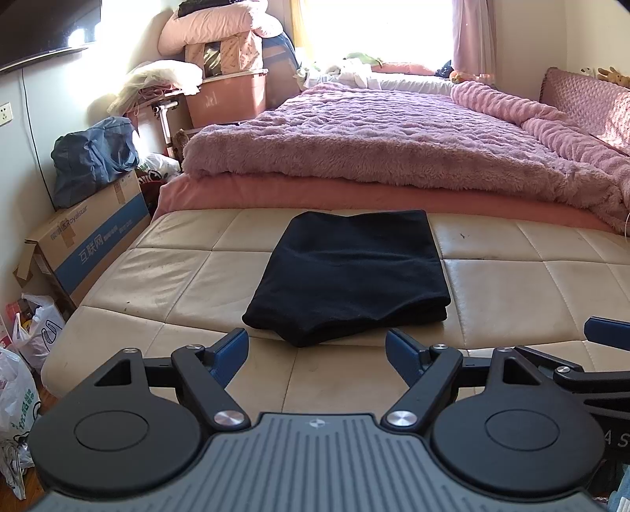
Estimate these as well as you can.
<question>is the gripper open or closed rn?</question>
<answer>Open</answer>
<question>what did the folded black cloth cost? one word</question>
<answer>Unknown</answer>
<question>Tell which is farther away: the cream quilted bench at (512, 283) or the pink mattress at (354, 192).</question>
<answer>the pink mattress</answer>
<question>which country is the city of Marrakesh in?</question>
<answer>Morocco</answer>
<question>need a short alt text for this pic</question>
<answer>Folded black cloth by a fluffy pink bed</answer>
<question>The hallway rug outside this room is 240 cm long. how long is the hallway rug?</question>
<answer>240 cm</answer>
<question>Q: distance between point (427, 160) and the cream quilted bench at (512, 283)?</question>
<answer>331mm</answer>
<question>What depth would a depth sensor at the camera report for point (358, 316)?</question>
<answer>308mm</answer>
